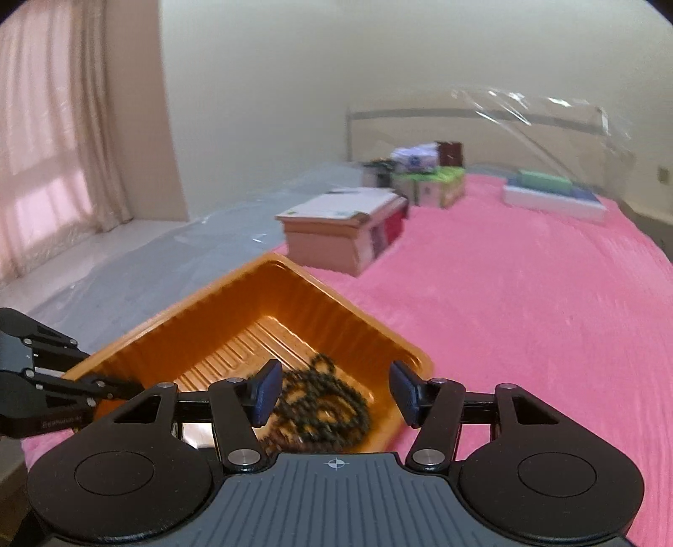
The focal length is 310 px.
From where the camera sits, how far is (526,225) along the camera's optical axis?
2.277ft

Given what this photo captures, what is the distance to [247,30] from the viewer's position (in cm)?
106.1

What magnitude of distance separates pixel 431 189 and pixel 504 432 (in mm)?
869

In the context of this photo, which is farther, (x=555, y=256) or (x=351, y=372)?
(x=555, y=256)

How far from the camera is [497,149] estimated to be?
1.46m

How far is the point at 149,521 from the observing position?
3.4 centimetres

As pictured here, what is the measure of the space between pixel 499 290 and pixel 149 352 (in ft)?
1.55

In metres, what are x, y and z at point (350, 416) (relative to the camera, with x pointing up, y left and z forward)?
(-0.120, -0.015, 0.279)

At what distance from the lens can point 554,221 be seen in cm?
71.2

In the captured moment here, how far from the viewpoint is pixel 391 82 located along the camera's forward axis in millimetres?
1680

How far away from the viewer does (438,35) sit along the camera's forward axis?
1.37m

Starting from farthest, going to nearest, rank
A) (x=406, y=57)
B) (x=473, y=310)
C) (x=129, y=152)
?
(x=406, y=57) > (x=129, y=152) > (x=473, y=310)

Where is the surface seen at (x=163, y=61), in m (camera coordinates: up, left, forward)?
(0.855, 0.643, 0.821)

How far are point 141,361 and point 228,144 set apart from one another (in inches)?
47.48

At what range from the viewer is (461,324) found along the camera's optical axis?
388mm

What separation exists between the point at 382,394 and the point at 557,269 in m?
0.44

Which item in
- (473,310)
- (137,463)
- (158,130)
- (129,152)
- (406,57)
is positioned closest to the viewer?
(137,463)

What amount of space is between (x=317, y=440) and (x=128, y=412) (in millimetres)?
208

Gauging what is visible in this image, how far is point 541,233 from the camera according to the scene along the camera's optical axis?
641mm

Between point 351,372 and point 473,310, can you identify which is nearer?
point 351,372

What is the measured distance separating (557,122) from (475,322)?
162.3 centimetres

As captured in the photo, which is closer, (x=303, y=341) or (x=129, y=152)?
(x=303, y=341)

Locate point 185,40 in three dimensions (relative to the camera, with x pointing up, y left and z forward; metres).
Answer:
(0.985, 0.593, 0.849)
